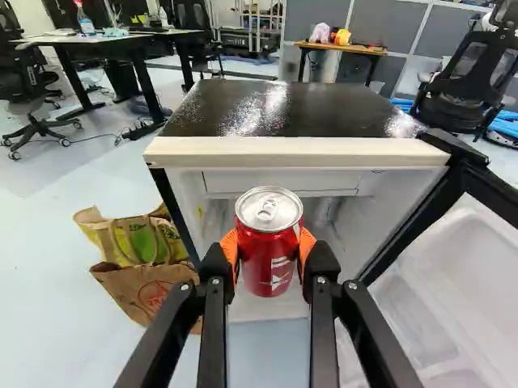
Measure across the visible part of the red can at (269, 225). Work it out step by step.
Actual size ≈ 12.1 cm
Endpoints: (269, 186), (269, 297)
Size in the image = 297 - 186 = 111 px
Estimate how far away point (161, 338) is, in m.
0.09
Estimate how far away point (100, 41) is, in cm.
115.7
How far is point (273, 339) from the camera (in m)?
0.76
